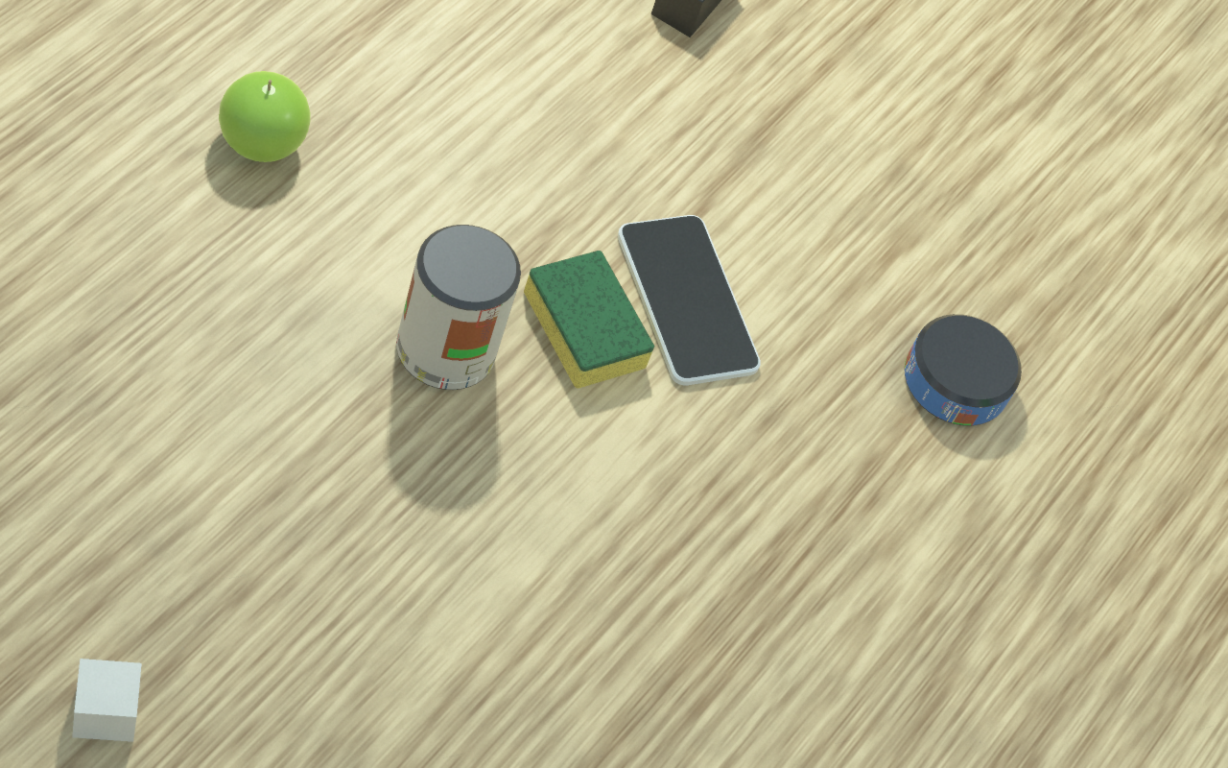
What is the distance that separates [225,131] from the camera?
1.834 m

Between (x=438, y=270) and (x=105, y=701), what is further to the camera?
(x=438, y=270)

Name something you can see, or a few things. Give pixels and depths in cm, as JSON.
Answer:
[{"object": "sponge", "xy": [588, 319], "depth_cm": 181.4}, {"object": "can", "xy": [458, 306], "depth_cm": 169.9}]

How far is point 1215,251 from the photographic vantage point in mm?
2029

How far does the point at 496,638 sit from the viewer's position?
1.684 m

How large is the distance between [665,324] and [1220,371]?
460 millimetres

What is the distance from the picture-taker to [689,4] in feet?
6.584

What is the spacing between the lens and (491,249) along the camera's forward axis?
1.729 metres

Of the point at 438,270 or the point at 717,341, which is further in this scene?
the point at 717,341

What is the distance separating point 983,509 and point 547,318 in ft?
1.169

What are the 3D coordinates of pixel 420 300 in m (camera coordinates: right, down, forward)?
(-0.136, -0.059, 1.719)

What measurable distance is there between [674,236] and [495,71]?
20.8 centimetres

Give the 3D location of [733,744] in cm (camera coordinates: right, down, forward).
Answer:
(8.2, 24.7, 167.8)

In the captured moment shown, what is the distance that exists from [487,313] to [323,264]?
7.00 inches

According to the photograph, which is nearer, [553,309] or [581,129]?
[553,309]

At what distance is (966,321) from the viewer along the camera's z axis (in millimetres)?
1884

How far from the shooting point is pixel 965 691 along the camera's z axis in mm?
1742

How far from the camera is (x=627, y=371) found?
1825mm
